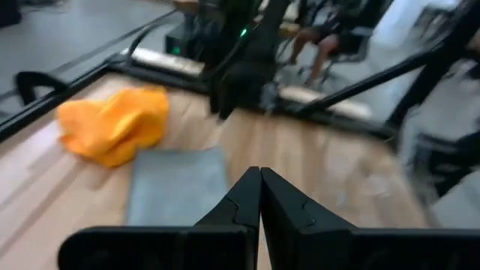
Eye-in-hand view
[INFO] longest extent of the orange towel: 6.9 inches
